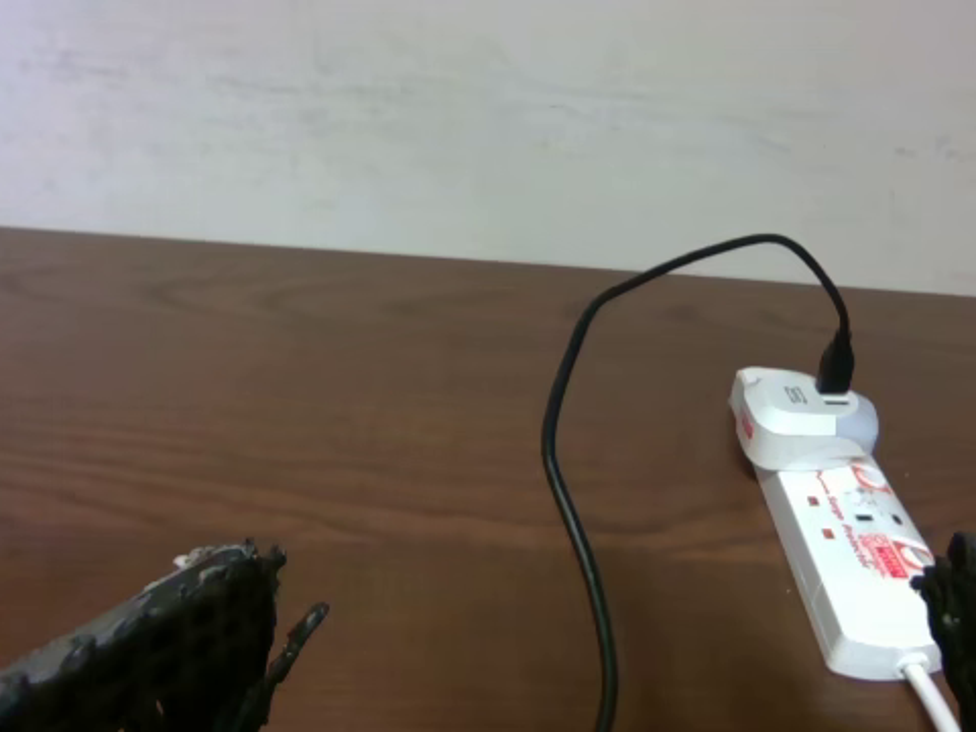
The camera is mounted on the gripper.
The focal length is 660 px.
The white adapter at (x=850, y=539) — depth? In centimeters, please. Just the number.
30.9

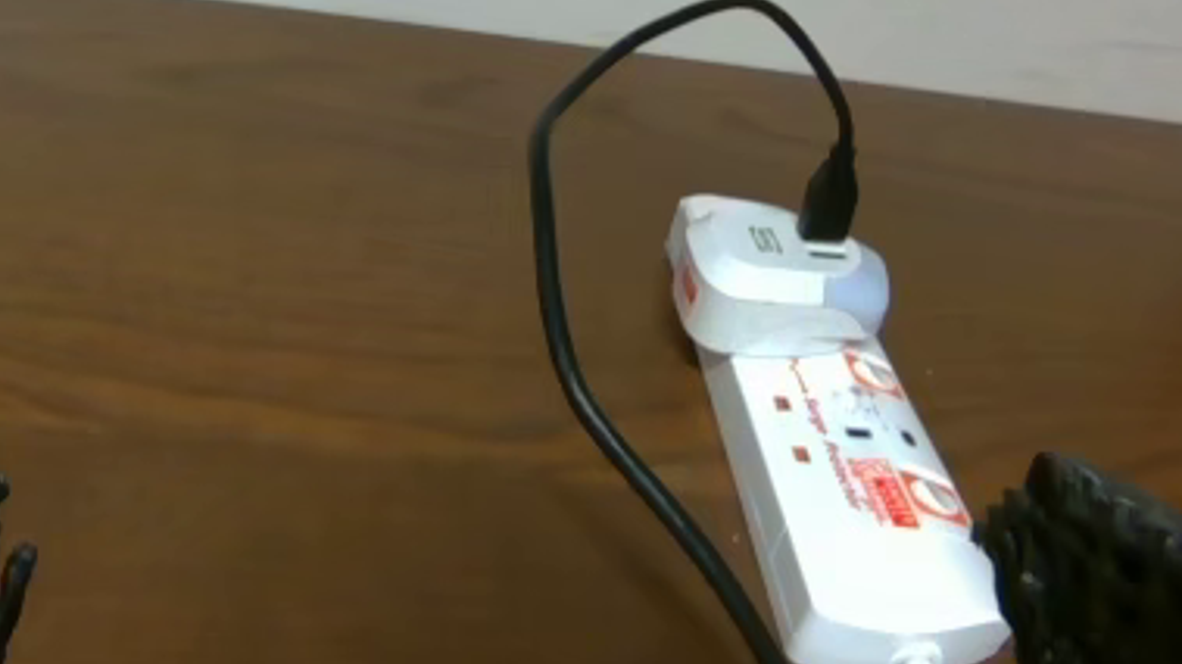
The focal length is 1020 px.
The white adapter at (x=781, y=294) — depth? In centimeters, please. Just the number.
33.6

